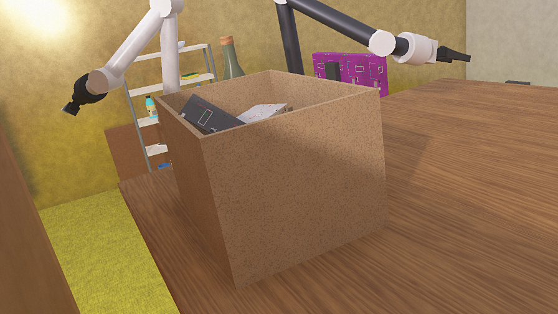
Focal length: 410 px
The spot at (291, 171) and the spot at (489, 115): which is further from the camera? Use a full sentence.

Between the spot at (489, 115) and the spot at (291, 171), the one that lies farther from the camera is the spot at (489, 115).

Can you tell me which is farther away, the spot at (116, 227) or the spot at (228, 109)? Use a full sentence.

As for the spot at (116, 227) and the spot at (228, 109), the farther away is the spot at (116, 227).

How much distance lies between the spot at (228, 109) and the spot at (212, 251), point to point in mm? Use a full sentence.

The straight-line distance between the spot at (228, 109) and the spot at (212, 251) is 333 millimeters.

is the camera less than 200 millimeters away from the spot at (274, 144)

No

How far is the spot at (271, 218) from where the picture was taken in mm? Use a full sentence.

From the look of it, the spot at (271, 218) is 550 millimeters from the camera.

